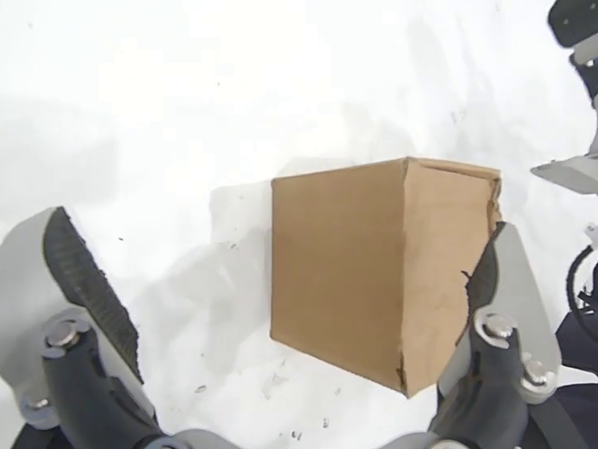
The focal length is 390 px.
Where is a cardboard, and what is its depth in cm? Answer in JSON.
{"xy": [373, 248], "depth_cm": 14.1}
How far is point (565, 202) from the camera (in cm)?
46.4
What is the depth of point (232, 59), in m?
0.180
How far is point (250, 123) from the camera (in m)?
0.186
